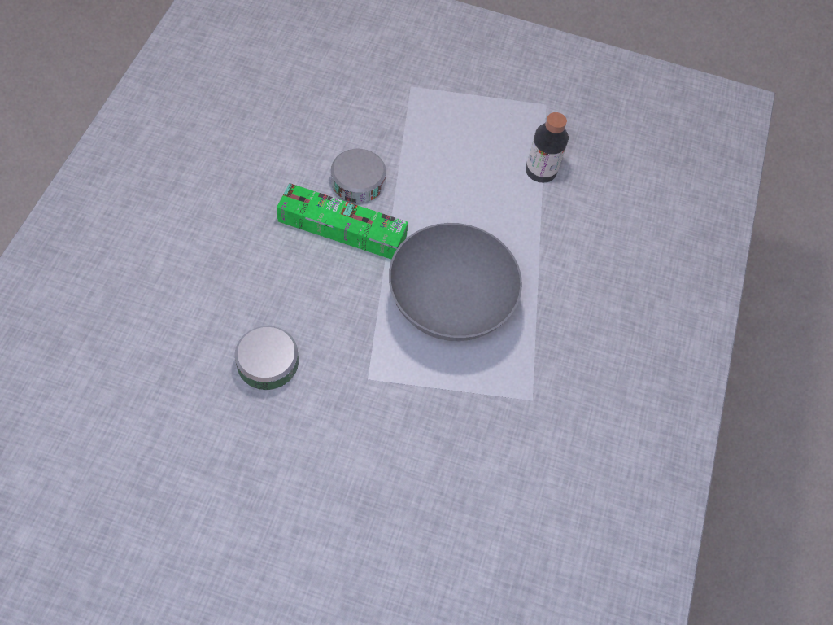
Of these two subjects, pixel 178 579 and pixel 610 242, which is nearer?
pixel 178 579

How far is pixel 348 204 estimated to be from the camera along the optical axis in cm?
134.3

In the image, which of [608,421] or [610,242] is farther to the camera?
[610,242]

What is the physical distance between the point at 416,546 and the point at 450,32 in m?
0.91

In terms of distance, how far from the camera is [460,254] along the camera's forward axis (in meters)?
1.33

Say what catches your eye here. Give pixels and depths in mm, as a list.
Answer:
- box (341, 220): 1328 mm
- can (358, 175): 1376 mm

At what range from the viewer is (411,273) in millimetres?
1311

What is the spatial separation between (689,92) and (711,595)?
3.479 ft

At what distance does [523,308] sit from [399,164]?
0.32 meters

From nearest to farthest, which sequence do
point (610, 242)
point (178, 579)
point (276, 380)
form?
point (178, 579)
point (276, 380)
point (610, 242)

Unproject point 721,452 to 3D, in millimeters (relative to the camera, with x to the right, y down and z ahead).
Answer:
(706, 323, 2082)

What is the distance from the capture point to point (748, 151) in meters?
1.51

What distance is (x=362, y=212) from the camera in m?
1.34

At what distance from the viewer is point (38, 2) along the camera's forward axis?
2.61 meters

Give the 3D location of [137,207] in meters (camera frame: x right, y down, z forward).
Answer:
(-0.423, -0.159, 1.359)

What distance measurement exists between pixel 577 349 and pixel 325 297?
1.224 ft

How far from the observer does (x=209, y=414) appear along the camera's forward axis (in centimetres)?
120.6

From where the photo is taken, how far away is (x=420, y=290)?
131.8 centimetres
